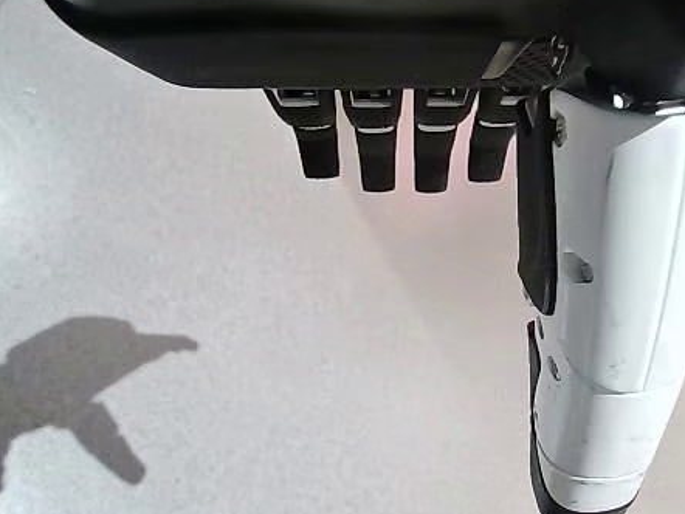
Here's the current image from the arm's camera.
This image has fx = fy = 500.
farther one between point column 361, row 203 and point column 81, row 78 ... Point column 361, row 203.
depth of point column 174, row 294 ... 632 mm.
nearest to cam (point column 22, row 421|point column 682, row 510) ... Point column 22, row 421.
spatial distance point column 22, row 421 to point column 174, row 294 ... 185 mm.
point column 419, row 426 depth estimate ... 761 mm.
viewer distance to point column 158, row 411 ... 574 mm.
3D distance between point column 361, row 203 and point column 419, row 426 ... 378 mm.
